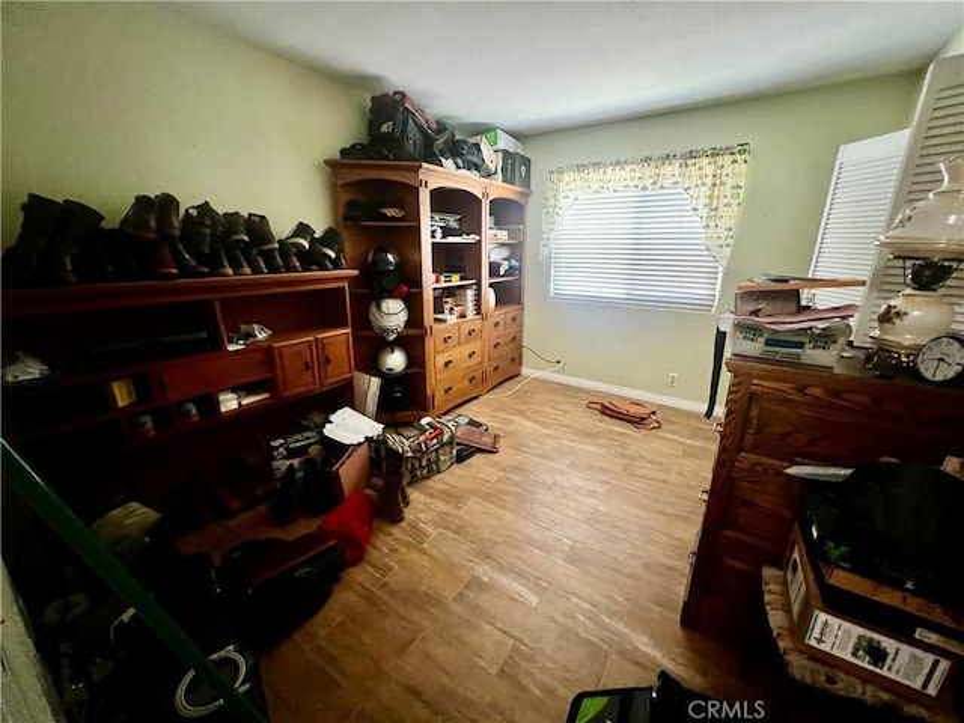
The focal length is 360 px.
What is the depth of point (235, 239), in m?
1.665
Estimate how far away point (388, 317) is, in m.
2.391
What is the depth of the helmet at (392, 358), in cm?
253.7
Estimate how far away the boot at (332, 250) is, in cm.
211.9
